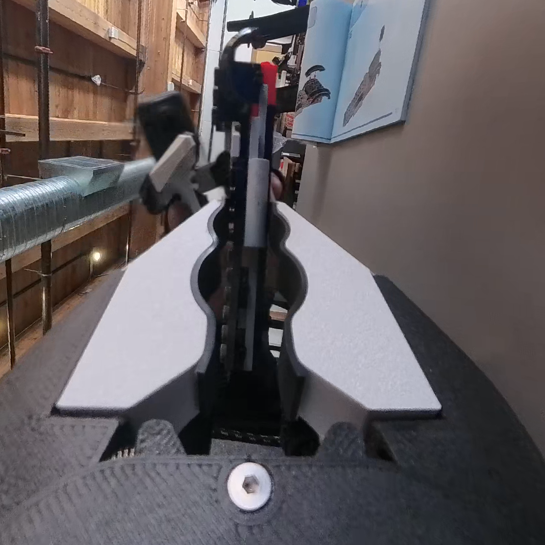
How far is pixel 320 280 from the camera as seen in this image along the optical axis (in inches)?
3.73

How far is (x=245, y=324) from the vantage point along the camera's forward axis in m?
0.148

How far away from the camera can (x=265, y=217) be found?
0.444 ft

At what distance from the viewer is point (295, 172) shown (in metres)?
2.695

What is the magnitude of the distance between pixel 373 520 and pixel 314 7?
386mm

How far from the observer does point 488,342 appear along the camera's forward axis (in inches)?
3.84

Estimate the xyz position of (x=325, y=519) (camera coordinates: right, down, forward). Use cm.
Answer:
(0.7, 3.1, 5.2)

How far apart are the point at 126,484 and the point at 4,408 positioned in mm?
28

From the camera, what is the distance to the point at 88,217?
3316mm

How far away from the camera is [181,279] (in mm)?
92

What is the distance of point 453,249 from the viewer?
11.8 cm

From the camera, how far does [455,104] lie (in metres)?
0.125

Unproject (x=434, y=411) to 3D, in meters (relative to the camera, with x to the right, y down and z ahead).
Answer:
(0.028, 0.024, 0.070)

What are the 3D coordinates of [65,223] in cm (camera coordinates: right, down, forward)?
(-173.6, -43.4, 292.7)

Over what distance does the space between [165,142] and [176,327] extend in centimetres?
27.0
